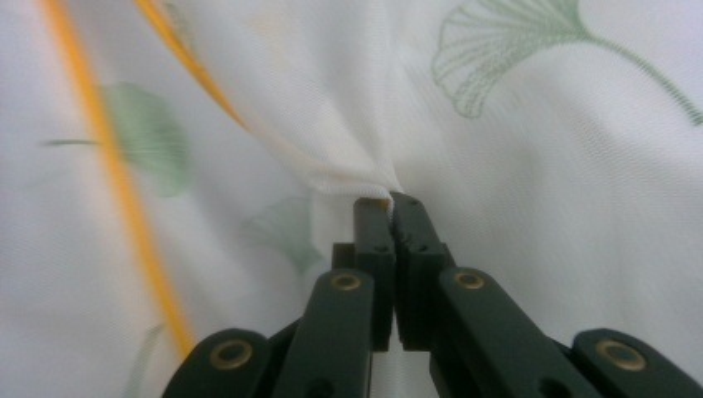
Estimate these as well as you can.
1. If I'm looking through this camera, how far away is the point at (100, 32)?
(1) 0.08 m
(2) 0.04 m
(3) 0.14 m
3
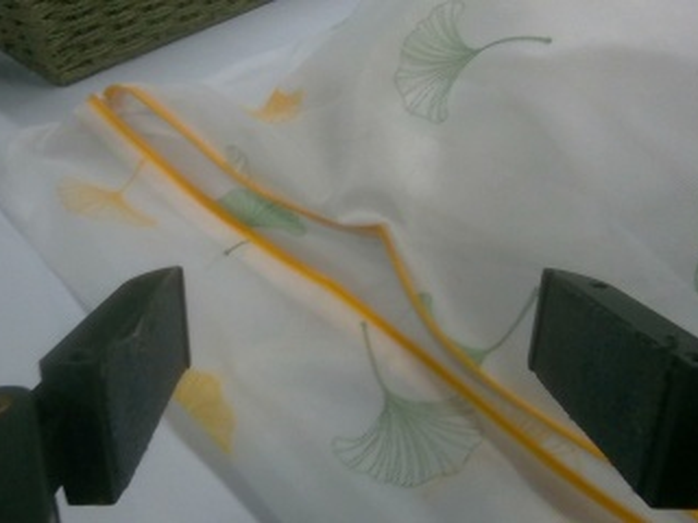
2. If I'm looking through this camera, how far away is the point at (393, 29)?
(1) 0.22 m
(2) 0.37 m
1
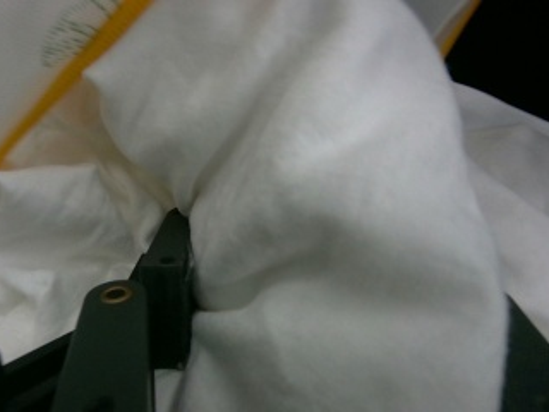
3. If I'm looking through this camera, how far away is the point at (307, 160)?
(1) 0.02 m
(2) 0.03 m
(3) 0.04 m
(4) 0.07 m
4
